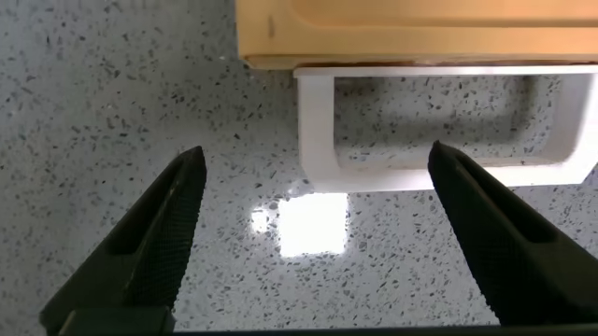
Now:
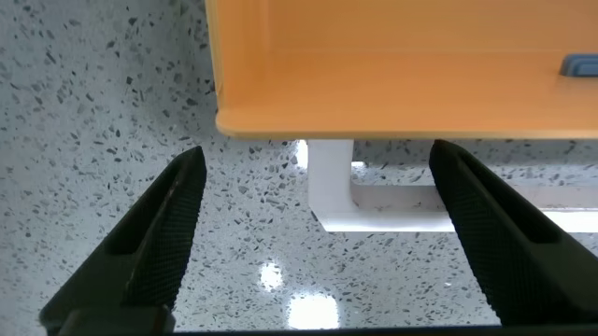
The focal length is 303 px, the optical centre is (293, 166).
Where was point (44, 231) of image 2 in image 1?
out of view
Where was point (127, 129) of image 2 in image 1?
[181, 307]
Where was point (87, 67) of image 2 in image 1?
hidden
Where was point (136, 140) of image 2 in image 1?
[186, 314]
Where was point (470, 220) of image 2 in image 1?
on the gripper
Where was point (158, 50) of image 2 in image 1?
[209, 261]
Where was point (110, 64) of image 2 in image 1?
hidden
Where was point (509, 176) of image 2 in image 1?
[438, 317]
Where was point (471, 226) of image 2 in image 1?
on the gripper
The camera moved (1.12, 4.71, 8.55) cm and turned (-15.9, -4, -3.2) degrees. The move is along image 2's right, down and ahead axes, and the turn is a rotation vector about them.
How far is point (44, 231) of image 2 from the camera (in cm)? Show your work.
Match in image 1: out of view, so can't triangulate
Depth by eye ≈ 16.4 cm
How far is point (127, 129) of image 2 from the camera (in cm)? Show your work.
Match in image 1: (181, 307)
Lens distortion: small
Corrected for the turn = (181, 307) rotated by (15.9, 4, 3.2) degrees = (208, 207)
Disparity in x = 208 − 127 = 81 px
Pixels from centre = 208 − 293 = -85 px
Depth = (focal length × move right − pixels from centre × move ahead) / disparity = (303 × 1.12 − (-85) × 8.55) / 81 = (339.36 − (-726.75)) / 81 = 1066.11 / 81 = 13.2 cm
